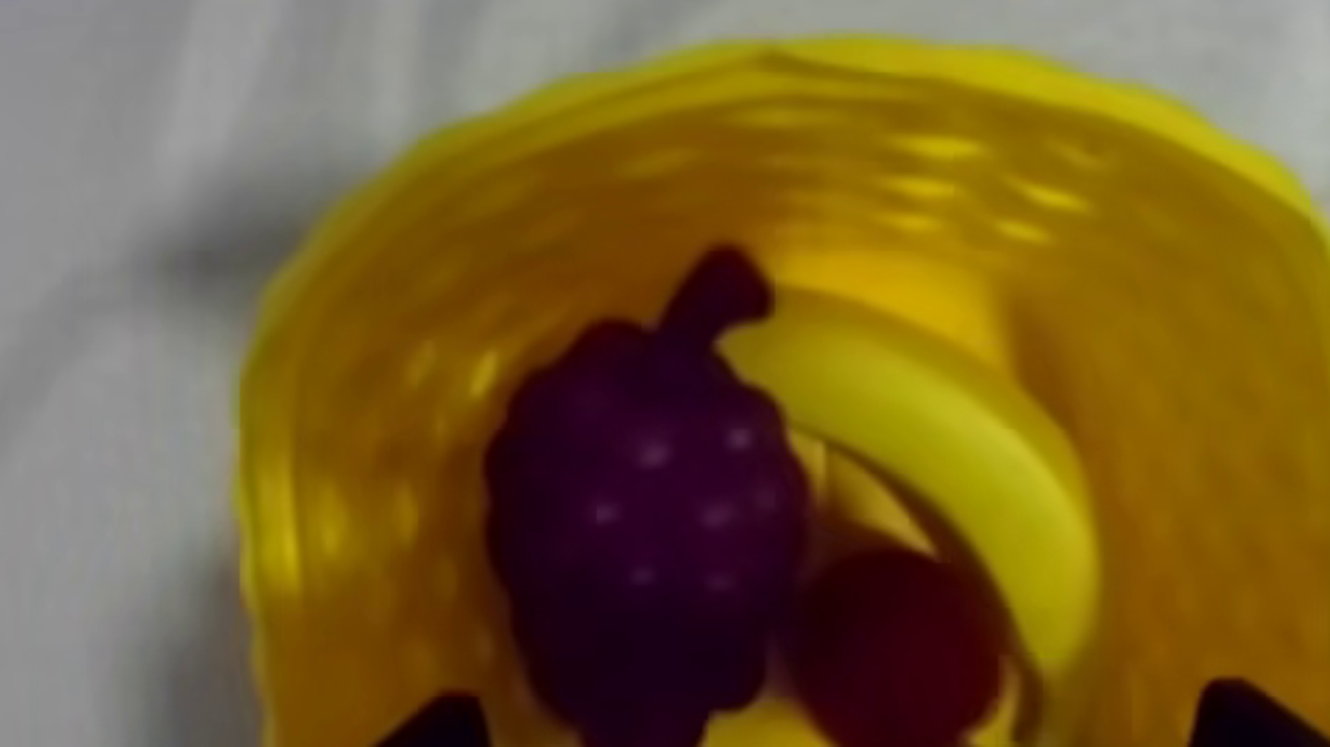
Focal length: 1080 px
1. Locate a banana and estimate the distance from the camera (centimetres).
(x=977, y=466), 24 cm
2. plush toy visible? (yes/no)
No.
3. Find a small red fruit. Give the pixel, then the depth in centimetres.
(x=902, y=653), 24 cm
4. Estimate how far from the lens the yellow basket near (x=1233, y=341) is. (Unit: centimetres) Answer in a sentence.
Its depth is about 19 cm.
